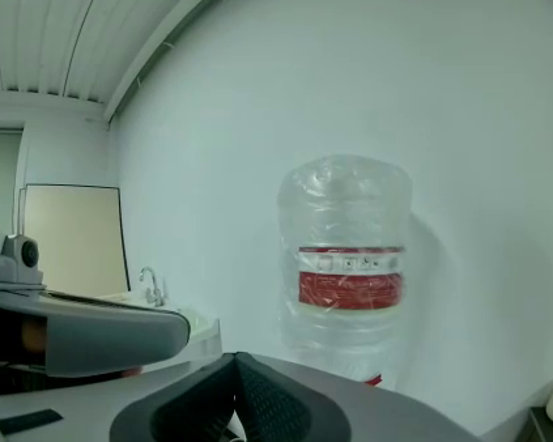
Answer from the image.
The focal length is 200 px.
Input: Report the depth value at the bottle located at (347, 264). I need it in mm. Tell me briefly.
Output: Estimated at 299 millimetres.
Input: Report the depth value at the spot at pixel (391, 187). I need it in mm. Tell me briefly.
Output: Estimated at 324 millimetres.
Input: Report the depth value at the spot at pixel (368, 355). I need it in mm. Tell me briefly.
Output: Estimated at 283 millimetres.
